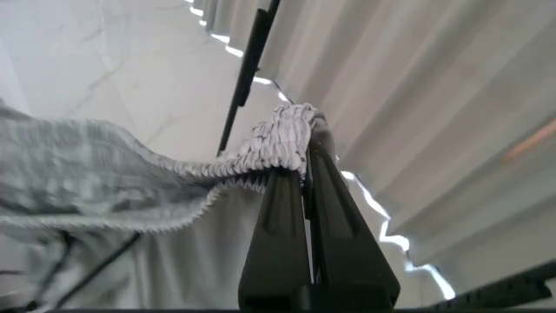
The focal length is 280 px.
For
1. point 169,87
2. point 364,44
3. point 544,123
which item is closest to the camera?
point 544,123

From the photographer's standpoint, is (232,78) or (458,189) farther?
(232,78)

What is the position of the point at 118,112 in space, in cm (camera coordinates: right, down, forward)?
(-71.7, -19.1, 126.8)

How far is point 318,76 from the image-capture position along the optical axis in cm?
143.6

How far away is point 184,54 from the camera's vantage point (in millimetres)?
1712

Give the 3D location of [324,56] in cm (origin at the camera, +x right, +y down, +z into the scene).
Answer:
(23.9, -48.2, 136.9)

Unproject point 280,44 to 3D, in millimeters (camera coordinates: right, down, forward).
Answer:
(26, -636, 1620)

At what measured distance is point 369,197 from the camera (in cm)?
140.6

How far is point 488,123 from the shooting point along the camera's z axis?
95.7 cm

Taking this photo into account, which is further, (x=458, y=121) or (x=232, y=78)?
(x=232, y=78)

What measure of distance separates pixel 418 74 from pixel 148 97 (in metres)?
1.23

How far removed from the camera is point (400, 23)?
1094mm

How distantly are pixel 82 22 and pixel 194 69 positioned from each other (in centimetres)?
69.2

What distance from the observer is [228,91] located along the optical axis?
5.312ft

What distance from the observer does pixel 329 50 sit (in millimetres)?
1343

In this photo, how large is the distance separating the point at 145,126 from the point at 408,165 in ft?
3.91

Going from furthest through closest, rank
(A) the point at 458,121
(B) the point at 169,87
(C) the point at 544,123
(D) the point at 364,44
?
(B) the point at 169,87, (D) the point at 364,44, (A) the point at 458,121, (C) the point at 544,123

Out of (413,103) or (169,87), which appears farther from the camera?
(169,87)

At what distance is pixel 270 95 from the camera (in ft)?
5.67

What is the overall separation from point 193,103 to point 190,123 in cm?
15.2

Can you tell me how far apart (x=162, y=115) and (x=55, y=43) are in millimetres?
691

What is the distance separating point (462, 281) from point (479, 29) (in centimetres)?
97.2

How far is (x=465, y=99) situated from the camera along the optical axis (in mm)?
996
